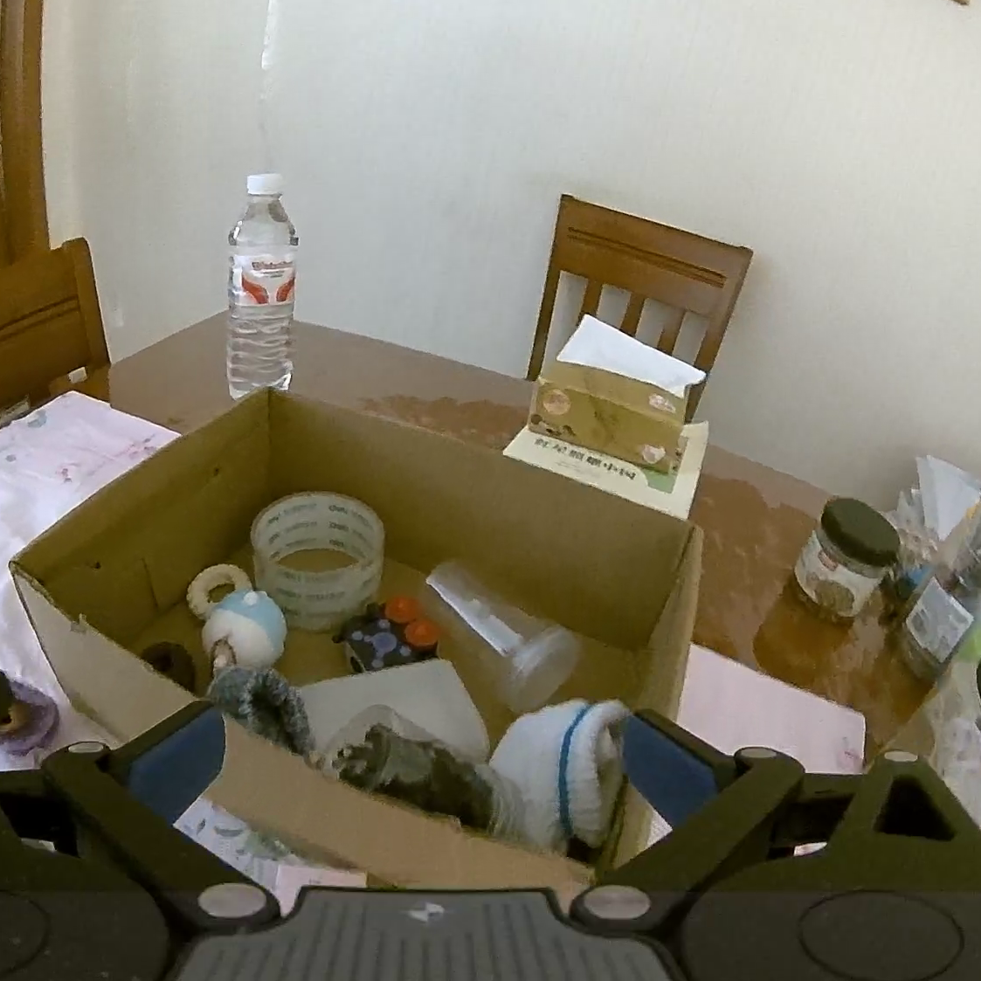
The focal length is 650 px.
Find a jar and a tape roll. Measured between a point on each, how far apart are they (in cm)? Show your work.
Jar: at (843, 563), depth ≈ 41.6 cm
Tape roll: at (314, 520), depth ≈ 42.7 cm
Difference across the image ≈ 38.7 cm
Depth difference = 42.7 − 41.6 = 1.1 cm
Distance = √(difference across the image² + depth difference²) = √(38.7² + 1.1²) = 38.7 cm
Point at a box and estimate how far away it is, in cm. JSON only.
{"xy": [586, 559], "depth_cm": 37.5}
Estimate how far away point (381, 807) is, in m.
0.20
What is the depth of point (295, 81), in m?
1.17
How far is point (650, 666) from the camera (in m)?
0.34
